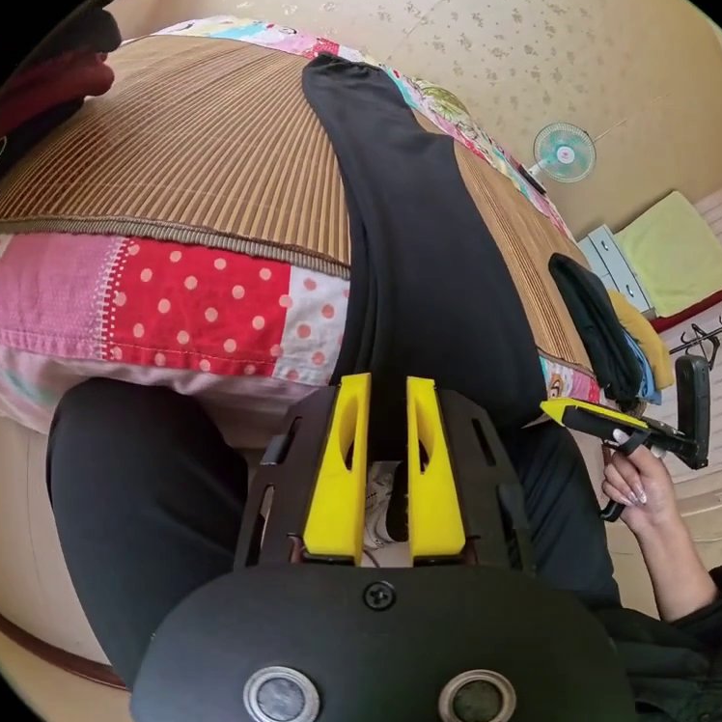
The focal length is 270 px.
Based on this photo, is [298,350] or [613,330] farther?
[613,330]

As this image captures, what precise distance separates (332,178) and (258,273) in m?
0.16

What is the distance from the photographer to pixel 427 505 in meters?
0.07

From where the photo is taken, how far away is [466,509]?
0.06 meters

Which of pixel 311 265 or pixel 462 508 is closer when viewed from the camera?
pixel 462 508

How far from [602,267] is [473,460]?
2591mm

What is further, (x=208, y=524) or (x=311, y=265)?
(x=311, y=265)

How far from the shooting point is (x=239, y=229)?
166mm

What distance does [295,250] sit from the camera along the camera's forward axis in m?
0.18

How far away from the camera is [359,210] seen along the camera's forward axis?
0.22 m

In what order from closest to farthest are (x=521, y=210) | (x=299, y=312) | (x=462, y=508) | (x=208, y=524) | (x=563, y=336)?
(x=462, y=508)
(x=208, y=524)
(x=299, y=312)
(x=563, y=336)
(x=521, y=210)

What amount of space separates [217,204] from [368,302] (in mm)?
133

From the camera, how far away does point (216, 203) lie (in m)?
0.17

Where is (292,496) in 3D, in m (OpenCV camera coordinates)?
(-0.020, 0.038, 0.071)

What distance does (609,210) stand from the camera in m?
1.48

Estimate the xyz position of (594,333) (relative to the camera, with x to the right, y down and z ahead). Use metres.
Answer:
(0.524, -0.074, 0.477)

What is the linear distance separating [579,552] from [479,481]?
37.2cm

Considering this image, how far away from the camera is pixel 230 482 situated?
16.7 cm

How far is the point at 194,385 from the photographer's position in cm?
16.7

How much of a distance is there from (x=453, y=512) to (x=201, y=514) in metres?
0.14

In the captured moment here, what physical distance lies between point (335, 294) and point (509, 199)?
802 millimetres

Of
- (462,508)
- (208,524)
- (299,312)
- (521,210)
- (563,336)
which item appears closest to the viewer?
(462,508)

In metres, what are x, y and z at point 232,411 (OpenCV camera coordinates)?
(-0.109, 0.040, 0.214)
